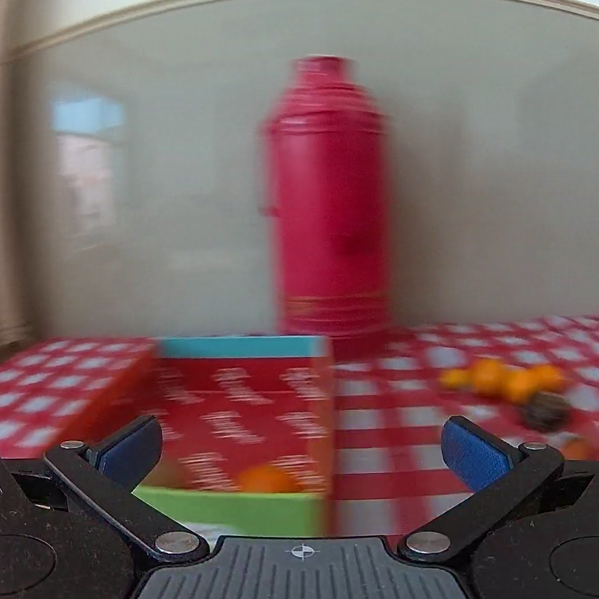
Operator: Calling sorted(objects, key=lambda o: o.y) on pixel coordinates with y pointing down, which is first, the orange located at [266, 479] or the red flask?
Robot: the red flask
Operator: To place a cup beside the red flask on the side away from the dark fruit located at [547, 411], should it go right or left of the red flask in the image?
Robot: left
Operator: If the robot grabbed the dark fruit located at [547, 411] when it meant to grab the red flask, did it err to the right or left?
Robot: right
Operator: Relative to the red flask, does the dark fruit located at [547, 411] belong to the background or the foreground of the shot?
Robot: the foreground
